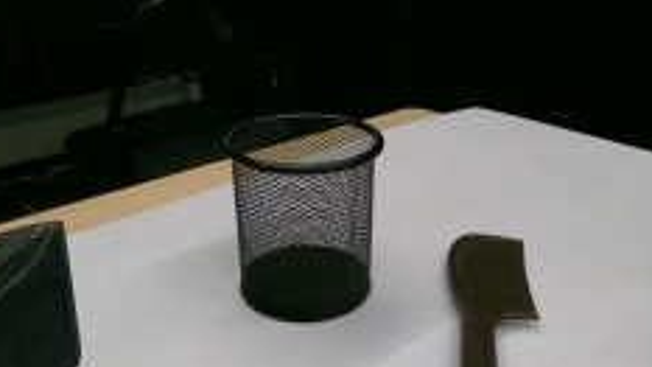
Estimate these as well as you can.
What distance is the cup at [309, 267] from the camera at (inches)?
13.4

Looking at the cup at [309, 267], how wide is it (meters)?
0.074

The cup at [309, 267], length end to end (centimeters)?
12.7

